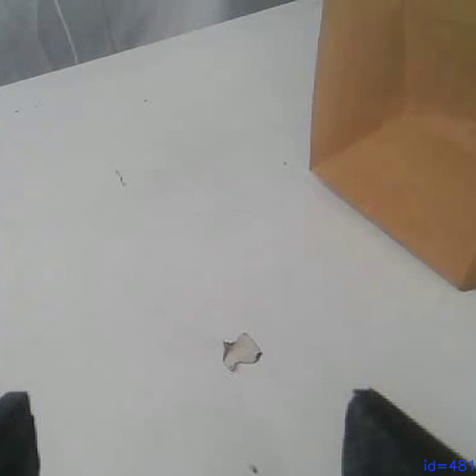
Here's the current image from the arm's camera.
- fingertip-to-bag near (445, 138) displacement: 0.12 meters to the right, 0.03 meters up, 0.19 meters forward
